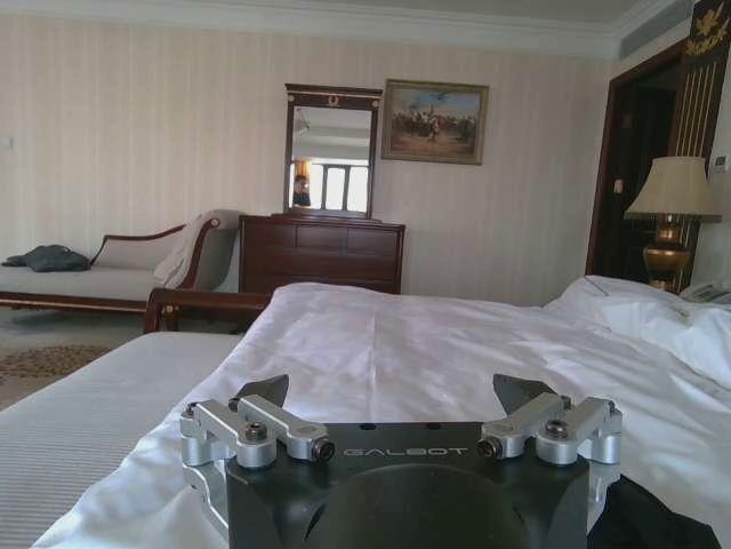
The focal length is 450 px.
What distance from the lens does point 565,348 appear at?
101.0cm

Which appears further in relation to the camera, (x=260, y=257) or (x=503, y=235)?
(x=503, y=235)

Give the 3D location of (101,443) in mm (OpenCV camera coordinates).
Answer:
(-499, 303, 836)

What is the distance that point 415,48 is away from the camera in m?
3.40

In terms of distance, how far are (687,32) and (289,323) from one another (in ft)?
9.87

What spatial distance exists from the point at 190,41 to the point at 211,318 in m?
2.09

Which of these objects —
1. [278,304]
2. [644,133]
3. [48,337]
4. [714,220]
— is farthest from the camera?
[644,133]

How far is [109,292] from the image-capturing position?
286.7 cm

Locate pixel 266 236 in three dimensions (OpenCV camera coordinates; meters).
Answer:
(-0.692, -0.308, 3.095)

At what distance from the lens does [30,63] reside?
132.57 inches

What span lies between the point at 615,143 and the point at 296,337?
3309mm

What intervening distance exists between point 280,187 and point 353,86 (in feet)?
3.12

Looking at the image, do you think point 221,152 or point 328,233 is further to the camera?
point 221,152

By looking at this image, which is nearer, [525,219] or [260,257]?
[260,257]

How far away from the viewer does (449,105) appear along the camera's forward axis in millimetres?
3454

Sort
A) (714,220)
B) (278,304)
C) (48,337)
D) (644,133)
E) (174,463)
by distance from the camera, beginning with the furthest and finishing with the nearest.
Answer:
(644,133)
(48,337)
(714,220)
(278,304)
(174,463)

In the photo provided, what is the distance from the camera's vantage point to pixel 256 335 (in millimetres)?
1038

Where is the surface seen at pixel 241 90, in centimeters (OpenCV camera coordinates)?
(-96.0, -144.9, 341.6)

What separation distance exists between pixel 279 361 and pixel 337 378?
0.15 m

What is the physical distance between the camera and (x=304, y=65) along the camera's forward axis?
340.2 centimetres

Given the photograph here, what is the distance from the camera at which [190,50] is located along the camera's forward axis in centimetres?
337.3

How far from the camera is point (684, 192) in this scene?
221.9 cm

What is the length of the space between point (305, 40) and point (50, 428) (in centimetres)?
327.2
